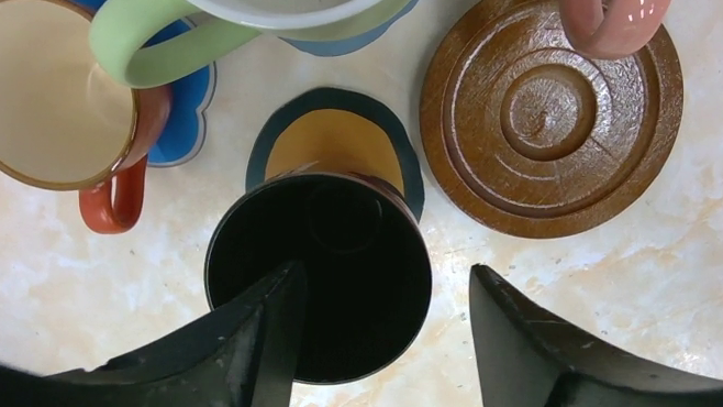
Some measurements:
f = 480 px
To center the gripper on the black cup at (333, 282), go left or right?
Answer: left
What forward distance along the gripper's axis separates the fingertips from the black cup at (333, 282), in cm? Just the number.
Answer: 2.6
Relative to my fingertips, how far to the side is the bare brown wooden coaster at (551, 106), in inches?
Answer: 2.8 right
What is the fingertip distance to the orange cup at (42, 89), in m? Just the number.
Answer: 0.131
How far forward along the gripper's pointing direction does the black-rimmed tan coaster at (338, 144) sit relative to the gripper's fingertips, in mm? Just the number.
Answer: 82
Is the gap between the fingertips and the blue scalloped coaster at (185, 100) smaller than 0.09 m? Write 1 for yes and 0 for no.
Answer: 0
